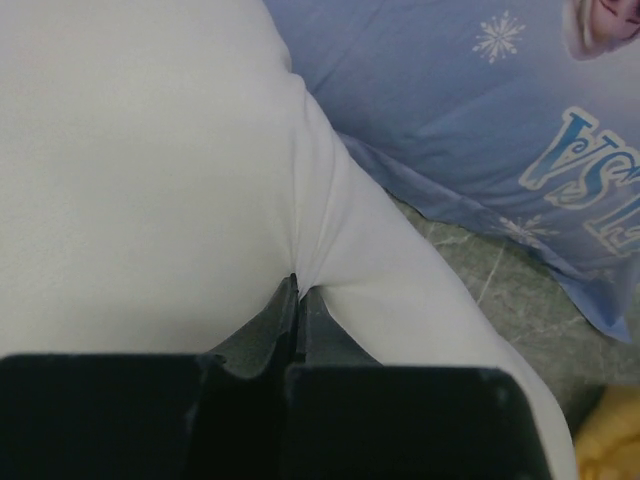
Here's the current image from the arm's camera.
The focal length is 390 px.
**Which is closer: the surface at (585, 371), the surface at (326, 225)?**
The surface at (326, 225).

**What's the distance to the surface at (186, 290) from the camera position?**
155 millimetres.

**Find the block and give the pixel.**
I don't see any block in this image.

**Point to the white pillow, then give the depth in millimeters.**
(130, 180), 155 millimetres

